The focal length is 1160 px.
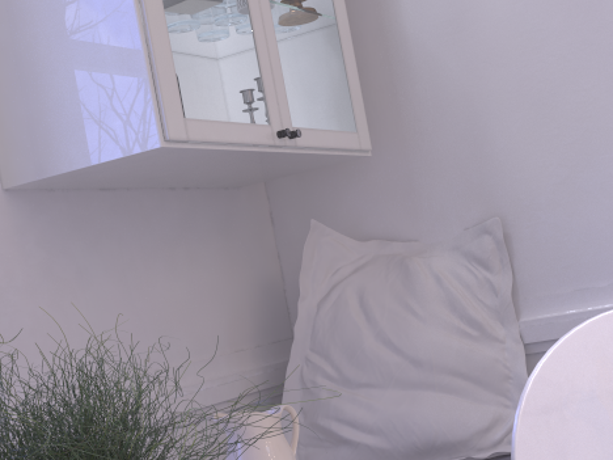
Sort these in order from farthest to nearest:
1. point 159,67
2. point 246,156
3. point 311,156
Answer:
point 311,156 > point 246,156 > point 159,67

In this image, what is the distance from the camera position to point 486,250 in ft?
9.12

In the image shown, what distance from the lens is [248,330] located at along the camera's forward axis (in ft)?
9.59

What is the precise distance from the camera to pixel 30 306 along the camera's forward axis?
2312mm

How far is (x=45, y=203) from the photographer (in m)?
2.40

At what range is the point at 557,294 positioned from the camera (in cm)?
272

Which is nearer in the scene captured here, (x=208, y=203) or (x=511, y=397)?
(x=511, y=397)

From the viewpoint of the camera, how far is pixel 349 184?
118 inches

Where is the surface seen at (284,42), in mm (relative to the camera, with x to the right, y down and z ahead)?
(-44, -404, 2548)

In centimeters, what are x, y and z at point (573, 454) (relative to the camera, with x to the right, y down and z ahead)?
(30, 25, 127)

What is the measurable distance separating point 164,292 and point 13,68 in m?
0.64

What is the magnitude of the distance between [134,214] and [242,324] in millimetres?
446

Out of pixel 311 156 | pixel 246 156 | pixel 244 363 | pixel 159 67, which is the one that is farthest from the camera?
pixel 244 363

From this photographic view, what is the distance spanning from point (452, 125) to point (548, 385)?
163 centimetres

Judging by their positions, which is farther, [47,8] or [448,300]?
[448,300]

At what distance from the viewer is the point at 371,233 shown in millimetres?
2970

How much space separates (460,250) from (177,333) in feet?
2.33

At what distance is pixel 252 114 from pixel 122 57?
12.9 inches

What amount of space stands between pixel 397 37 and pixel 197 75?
2.70ft

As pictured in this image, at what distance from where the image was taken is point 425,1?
113 inches

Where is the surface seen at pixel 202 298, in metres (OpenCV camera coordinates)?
(-0.24, 0.16, 2.79)

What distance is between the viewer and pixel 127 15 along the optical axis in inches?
84.3
